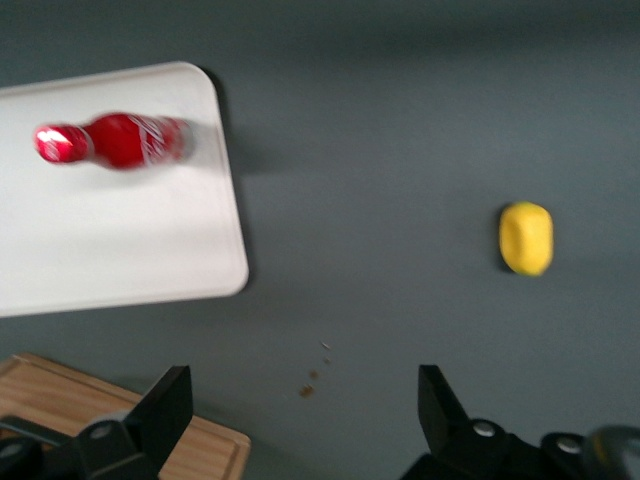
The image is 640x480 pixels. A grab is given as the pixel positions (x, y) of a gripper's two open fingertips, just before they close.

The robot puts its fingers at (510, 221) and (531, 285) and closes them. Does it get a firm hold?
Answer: No

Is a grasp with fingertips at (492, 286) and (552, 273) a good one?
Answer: No

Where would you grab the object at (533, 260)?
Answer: [[488, 235], [555, 236]]

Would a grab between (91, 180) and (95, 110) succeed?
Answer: Yes

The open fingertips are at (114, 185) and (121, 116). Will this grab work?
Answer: No

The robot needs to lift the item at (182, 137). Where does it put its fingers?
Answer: [[90, 109], [100, 176]]

